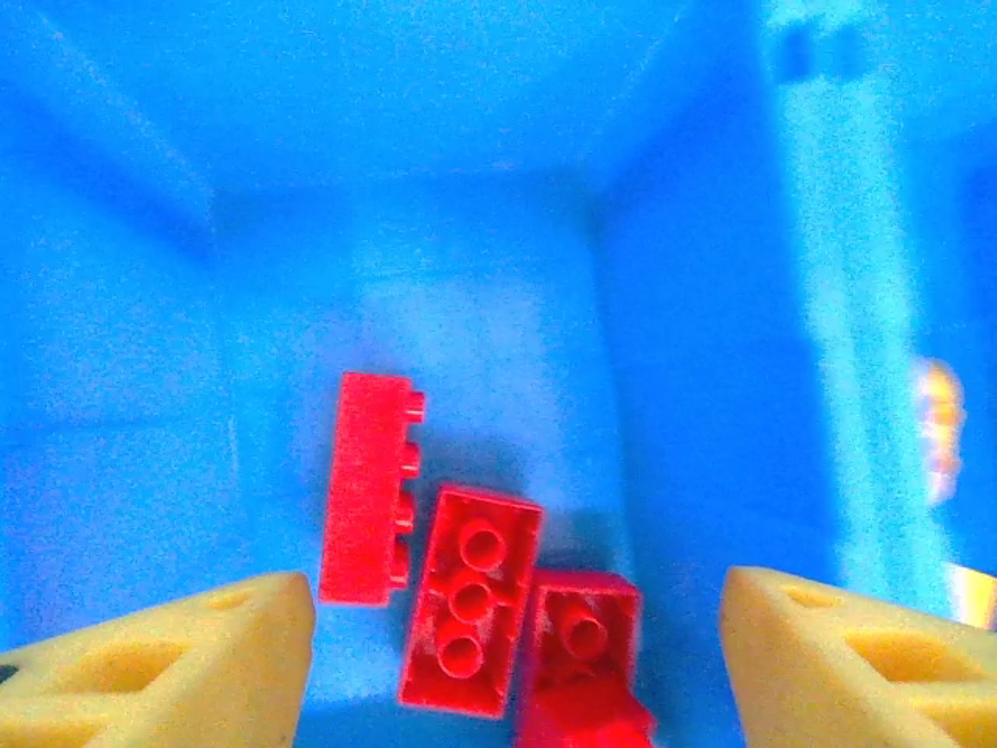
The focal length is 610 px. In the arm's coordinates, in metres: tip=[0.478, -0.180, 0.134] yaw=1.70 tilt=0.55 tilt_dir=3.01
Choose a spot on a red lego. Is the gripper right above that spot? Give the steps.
Red lego: pixel (368, 510)
Going straight down, the gripper lands at: (466, 515)
Offset right in the picture ~ -0.028 m
Offset up in the picture ~ 0.005 m
Picture right, in the arm's axes = (cos(yaw), sin(yaw)) = (cos(1.70), sin(1.70)) = (-0.129, 0.992)
Picture up, in the arm's axes = (-sin(yaw), cos(yaw)) = (-0.992, -0.129)
Move = offset right * picture right + offset up * picture up = -0.028 * (-0.129, 0.992) + 0.005 * (-0.992, -0.129) = (-0.001, -0.028) m
New position = tip + move = (0.478, -0.180) + (-0.001, -0.028) = (0.477, -0.208) m
Distance to move = sqrt((-0.001)**2 + (-0.028)**2) = 0.028 m
Lined up (within 0.02 m)? 0.028 >= 0.02, so no
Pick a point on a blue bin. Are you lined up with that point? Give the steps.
Blue bin: pixel (659, 245)
Going straight down, the gripper lands at: (466, 515)
Offset right in the picture ~ 0.049 m
Offset up in the picture ~ 0.075 m
Picture right, in the arm's axes = (cos(yaw), sin(yaw)) = (cos(1.70), sin(1.70)) = (-0.129, 0.992)
Picture up, in the arm's axes = (-sin(yaw), cos(yaw)) = (-0.992, -0.129)
Move = offset right * picture right + offset up * picture up = 0.049 * (-0.129, 0.992) + 0.075 * (-0.992, -0.129) = (-0.081, 0.039) m
New position = tip + move = (0.478, -0.180) + (-0.081, 0.039) = (0.397, -0.141) m
Distance to move = sqrt((-0.081)**2 + 0.039**2) = 0.090 m
Lined up (within 0.02 m)? 0.090 >= 0.02, so no
